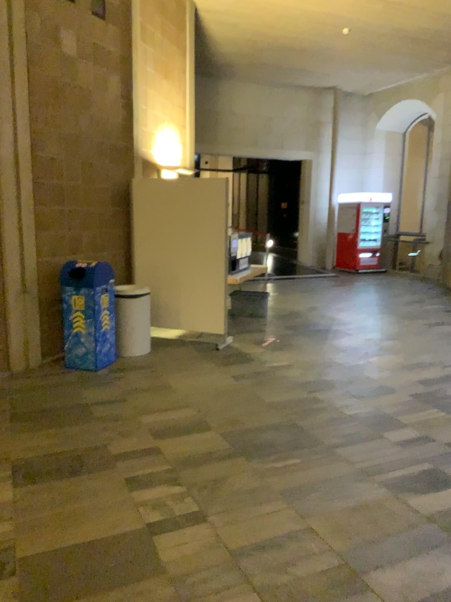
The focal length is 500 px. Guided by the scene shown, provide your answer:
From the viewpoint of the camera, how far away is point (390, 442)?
11.3 ft

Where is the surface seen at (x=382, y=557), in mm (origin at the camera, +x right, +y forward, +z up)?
(717, 2277, -1190)

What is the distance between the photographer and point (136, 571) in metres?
2.18

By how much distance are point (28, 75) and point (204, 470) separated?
3793 mm

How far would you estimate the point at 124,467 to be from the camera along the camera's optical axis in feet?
9.98

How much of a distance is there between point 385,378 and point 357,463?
65.1 inches

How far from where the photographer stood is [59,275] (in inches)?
197

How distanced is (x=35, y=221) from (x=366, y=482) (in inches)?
146

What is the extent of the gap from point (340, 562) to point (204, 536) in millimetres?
643

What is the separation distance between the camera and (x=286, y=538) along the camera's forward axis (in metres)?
2.41

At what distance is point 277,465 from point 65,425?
1561mm

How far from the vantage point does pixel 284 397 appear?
424cm

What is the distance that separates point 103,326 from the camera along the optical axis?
4.89 meters

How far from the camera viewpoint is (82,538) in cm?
239

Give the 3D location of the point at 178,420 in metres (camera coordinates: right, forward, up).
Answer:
(-0.34, 3.74, -0.94)

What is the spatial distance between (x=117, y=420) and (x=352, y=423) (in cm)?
175

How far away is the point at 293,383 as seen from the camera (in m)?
4.56

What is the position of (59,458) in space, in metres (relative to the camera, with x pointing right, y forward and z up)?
(-1.03, 3.13, -1.02)
